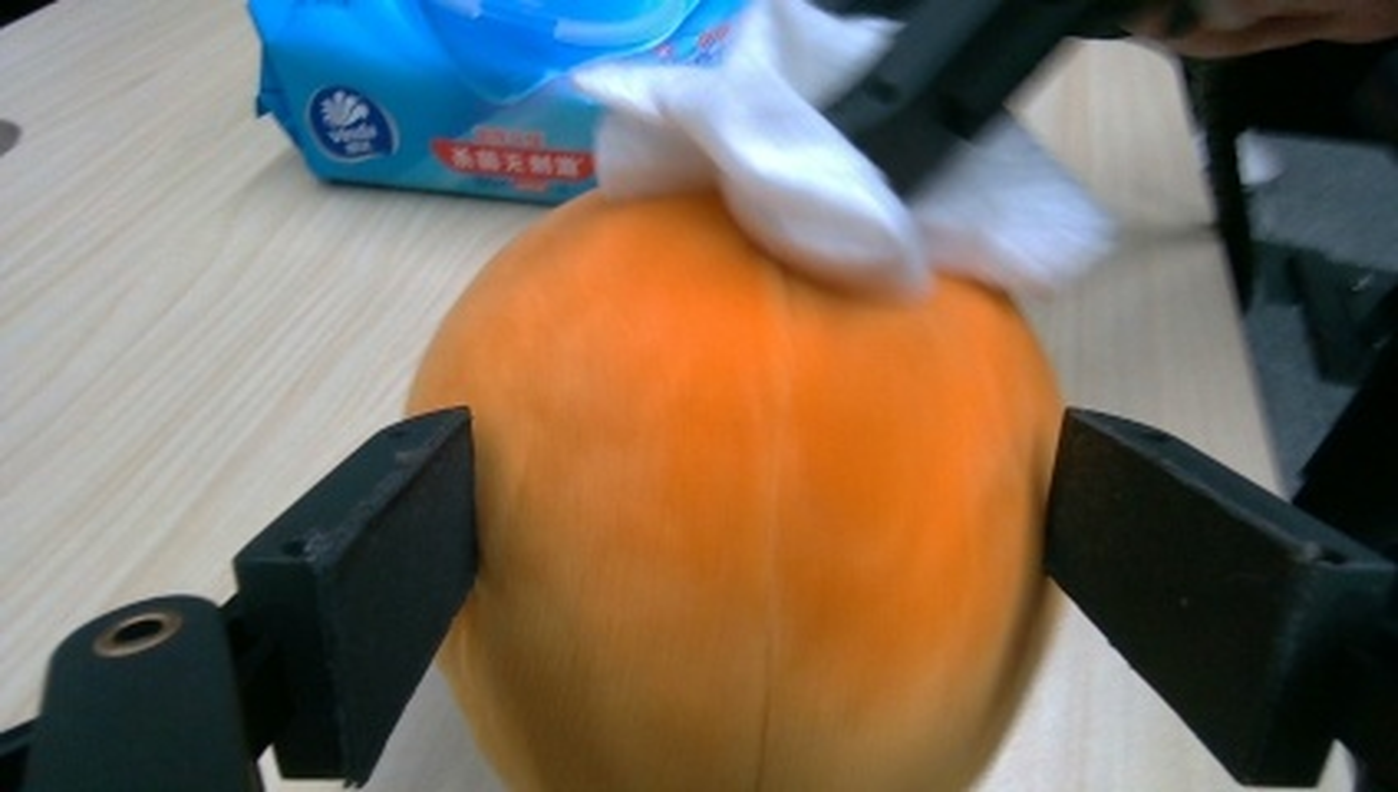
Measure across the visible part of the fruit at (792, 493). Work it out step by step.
True size ≈ 7.2 cm
Edge pixels: (479, 493), (1046, 493)
Size in pixels = 1046 - 479 = 567 px
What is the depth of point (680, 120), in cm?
9.0
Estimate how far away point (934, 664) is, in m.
0.088
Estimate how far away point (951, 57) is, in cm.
8.9
